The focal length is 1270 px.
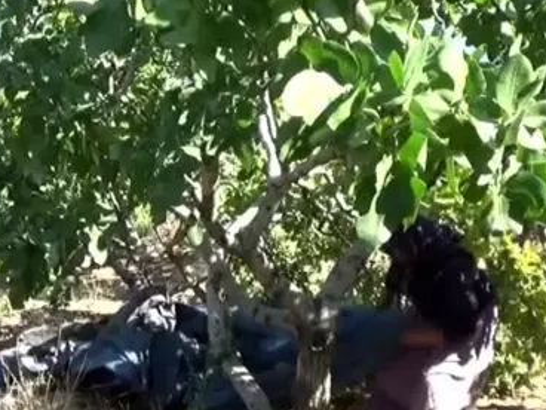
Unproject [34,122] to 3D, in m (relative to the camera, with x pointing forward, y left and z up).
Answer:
(3.25, 0.60, 0.21)

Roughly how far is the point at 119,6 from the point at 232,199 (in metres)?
3.02

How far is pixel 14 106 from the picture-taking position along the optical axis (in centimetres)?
348

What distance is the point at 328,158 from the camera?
107 inches

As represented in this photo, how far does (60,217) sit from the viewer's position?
336 centimetres

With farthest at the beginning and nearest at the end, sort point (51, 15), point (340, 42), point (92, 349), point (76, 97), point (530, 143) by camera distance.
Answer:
1. point (92, 349)
2. point (51, 15)
3. point (76, 97)
4. point (340, 42)
5. point (530, 143)

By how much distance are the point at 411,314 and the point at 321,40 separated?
2749 millimetres

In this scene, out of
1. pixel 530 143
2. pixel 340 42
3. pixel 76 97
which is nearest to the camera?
pixel 530 143

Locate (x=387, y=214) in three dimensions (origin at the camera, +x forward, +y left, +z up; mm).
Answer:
(1796, -164, -14)

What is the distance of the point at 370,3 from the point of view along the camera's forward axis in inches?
87.6

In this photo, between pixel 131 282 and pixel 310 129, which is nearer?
pixel 310 129

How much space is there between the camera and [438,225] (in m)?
4.47

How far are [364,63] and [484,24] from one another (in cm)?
153

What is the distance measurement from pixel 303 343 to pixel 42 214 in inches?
43.4

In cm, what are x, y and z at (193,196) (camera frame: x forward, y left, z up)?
(377, 24, 2)

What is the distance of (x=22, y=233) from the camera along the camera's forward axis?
10.8ft

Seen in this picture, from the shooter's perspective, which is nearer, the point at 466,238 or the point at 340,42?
the point at 340,42

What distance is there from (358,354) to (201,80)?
73.7 inches

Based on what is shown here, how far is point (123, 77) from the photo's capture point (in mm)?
3550

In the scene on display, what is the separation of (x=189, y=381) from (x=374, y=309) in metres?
0.74

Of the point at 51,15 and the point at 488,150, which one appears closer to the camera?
the point at 488,150

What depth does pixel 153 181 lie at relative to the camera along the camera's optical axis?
2.92 metres

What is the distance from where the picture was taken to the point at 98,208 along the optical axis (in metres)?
3.49
